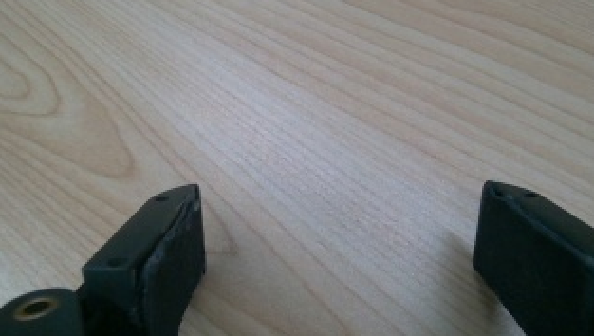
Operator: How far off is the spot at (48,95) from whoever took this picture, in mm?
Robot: 137 mm
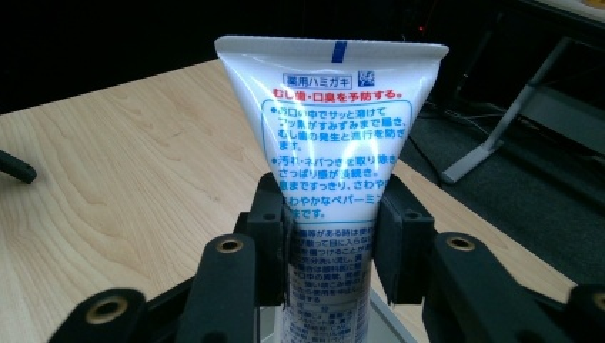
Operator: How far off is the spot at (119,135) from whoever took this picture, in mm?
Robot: 409 mm
